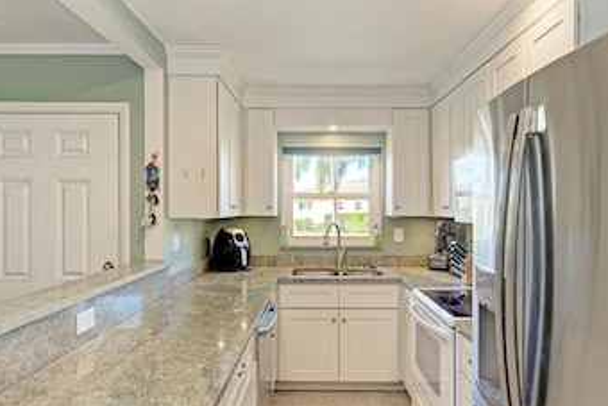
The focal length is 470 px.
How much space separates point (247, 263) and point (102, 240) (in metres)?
1.30

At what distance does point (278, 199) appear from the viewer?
4.15 meters

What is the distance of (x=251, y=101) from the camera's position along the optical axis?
12.4ft

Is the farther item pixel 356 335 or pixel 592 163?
pixel 356 335

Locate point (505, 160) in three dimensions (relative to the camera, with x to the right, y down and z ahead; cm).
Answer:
(53, -11, 123)

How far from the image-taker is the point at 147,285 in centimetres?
249

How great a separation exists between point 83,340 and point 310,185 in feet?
8.74

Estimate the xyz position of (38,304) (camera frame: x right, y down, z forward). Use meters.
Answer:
(-0.90, 0.35, 1.59)

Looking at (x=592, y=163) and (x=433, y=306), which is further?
(x=433, y=306)

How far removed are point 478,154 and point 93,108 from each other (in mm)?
2292

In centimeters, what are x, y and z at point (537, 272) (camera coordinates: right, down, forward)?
(53, 16, 107)

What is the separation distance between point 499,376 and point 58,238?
2.63 metres

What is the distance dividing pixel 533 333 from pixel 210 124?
229 cm

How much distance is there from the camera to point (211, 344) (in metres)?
1.78

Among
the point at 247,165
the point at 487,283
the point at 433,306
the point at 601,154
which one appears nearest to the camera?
the point at 601,154

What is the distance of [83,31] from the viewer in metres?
2.63

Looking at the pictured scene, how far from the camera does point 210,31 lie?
2.57 meters

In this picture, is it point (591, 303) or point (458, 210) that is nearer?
point (591, 303)

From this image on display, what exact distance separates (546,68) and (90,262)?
2.68 m

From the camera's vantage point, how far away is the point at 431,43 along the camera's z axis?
2735 millimetres

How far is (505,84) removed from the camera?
7.46 feet

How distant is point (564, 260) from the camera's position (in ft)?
3.24

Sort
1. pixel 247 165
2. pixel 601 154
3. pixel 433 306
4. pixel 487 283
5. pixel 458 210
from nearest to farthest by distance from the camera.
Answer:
pixel 601 154, pixel 487 283, pixel 433 306, pixel 458 210, pixel 247 165
